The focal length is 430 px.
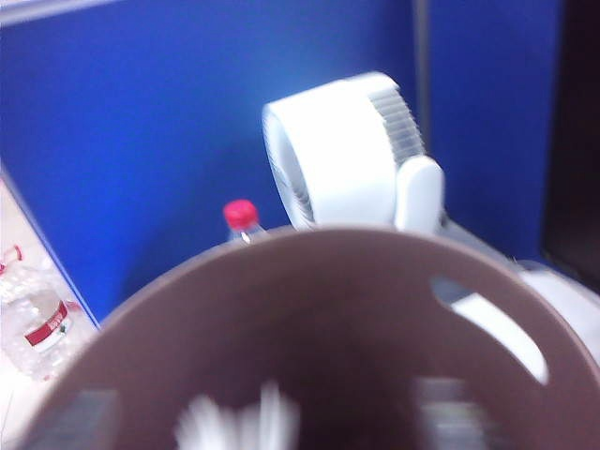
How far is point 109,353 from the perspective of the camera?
19.0 centimetres

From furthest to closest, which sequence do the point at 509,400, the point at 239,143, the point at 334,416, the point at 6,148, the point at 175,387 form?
the point at 239,143 → the point at 6,148 → the point at 334,416 → the point at 175,387 → the point at 509,400

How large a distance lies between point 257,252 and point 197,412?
95 mm

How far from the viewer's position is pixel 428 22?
0.566 meters

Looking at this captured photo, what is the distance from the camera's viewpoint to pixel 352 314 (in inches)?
9.92

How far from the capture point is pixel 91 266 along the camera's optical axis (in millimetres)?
559

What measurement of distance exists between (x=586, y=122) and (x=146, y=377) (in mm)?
286

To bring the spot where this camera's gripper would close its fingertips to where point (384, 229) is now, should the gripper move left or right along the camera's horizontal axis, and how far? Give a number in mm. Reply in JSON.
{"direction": "right", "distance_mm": 50}

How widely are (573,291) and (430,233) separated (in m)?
0.172

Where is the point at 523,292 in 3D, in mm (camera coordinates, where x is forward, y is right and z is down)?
(170, 86, 27)

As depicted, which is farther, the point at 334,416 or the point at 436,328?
the point at 334,416

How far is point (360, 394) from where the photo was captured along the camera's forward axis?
275mm

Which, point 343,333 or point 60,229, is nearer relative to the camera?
point 343,333

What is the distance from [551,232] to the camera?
12.51 inches

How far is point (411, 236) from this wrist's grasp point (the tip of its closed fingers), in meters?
0.137

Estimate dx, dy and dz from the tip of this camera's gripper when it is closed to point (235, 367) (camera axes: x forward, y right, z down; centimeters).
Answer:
(15.5, -3.2, 4.7)

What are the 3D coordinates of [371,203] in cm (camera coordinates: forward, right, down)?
(45.9, 7.2, -2.1)

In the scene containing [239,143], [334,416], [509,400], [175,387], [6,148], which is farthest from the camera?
[239,143]

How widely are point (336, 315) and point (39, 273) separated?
4.363 ft

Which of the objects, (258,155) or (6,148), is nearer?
(6,148)

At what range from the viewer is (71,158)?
494mm

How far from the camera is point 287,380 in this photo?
0.269 meters

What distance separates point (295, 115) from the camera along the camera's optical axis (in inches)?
17.51

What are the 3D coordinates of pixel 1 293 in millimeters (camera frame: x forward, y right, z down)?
(1244, -885, 205)

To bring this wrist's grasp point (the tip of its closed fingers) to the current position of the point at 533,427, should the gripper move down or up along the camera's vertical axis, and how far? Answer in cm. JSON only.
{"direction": "down", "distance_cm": 4.6}

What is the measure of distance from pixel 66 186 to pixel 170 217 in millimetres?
129

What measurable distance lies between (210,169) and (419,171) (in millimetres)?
277
